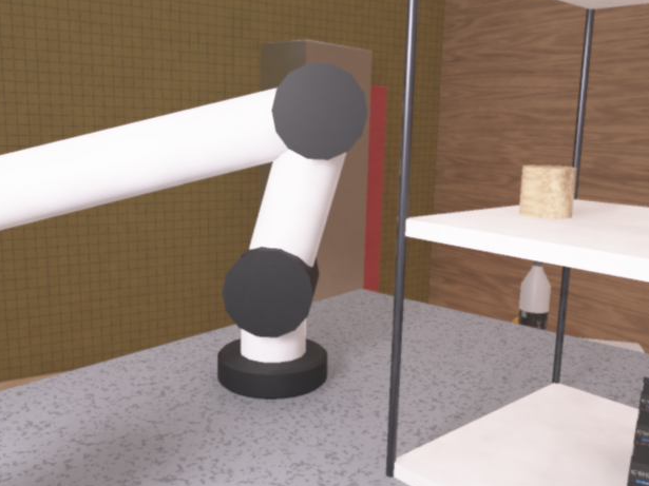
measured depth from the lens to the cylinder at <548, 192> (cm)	56.5
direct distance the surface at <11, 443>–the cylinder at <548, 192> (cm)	54.7
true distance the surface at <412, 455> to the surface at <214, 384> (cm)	28.1
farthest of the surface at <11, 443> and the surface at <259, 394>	surface at <259, 394>
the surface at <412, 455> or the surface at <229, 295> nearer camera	surface at <412, 455>
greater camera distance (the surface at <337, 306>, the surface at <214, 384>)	surface at <337, 306>
